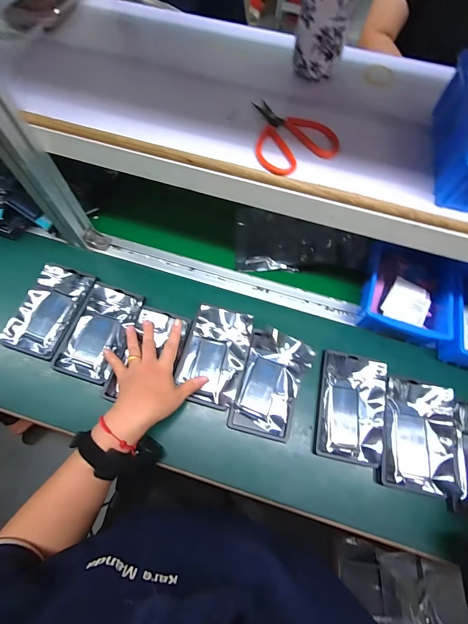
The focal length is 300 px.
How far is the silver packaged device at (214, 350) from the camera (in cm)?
47.4
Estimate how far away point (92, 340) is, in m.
0.475
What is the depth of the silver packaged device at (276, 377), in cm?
46.8
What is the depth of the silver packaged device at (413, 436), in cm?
44.1
